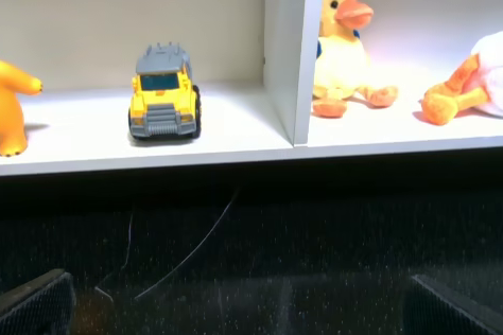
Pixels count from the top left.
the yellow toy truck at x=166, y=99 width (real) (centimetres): 5.7
